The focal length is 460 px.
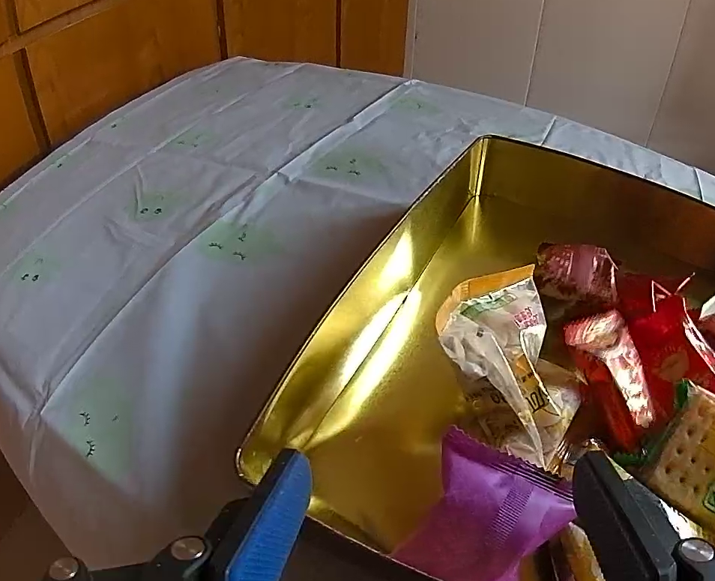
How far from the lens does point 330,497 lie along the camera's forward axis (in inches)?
7.01

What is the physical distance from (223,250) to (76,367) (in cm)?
12.5

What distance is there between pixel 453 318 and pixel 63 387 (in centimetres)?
22.3

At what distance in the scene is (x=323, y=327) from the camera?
183 millimetres

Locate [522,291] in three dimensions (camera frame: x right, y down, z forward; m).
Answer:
(0.074, 0.000, 0.197)

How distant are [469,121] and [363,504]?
0.39m

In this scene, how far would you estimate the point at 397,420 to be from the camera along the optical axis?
20.3cm

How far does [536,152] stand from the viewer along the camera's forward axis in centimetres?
29.0

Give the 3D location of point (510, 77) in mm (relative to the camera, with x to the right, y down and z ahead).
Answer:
(437, -660, 1243)

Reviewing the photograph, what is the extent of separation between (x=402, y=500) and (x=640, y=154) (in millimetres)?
420

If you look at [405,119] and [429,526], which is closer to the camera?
[429,526]

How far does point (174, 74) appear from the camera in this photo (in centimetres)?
69.8

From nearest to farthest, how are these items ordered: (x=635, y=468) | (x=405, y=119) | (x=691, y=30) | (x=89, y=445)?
(x=635, y=468) → (x=89, y=445) → (x=405, y=119) → (x=691, y=30)

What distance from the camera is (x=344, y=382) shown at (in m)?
0.22

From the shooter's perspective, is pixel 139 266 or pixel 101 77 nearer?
pixel 139 266

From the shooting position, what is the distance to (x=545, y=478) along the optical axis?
0.458 ft

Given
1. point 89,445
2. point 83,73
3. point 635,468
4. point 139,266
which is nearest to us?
point 635,468

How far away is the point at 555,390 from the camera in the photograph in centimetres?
17.8

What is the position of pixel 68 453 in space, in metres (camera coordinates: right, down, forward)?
(-0.156, 0.078, 0.196)

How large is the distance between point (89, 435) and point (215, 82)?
527 mm

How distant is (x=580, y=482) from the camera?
0.09 metres

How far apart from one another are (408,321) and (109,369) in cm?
17.3

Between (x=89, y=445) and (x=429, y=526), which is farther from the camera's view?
(x=89, y=445)
